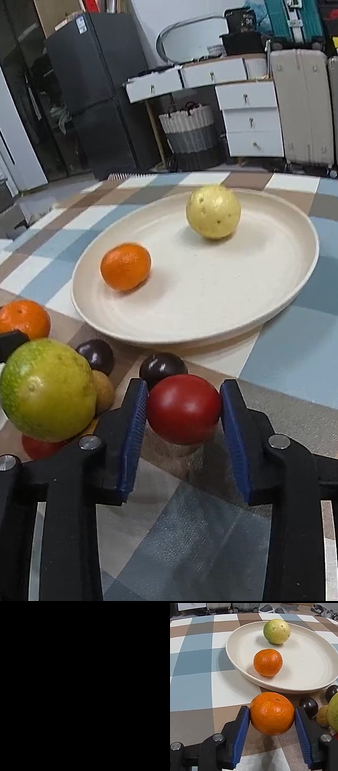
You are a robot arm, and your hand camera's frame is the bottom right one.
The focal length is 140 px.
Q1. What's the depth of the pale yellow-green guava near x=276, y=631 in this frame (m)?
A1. 0.271 m.

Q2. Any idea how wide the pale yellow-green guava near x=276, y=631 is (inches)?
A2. 2.1 in, roughly.

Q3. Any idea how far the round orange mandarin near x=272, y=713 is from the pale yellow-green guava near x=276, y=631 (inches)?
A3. About 7.9 in apart.

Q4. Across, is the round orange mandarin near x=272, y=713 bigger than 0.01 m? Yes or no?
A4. yes

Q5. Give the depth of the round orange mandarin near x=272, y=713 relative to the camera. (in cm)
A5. Its depth is about 10.2 cm.

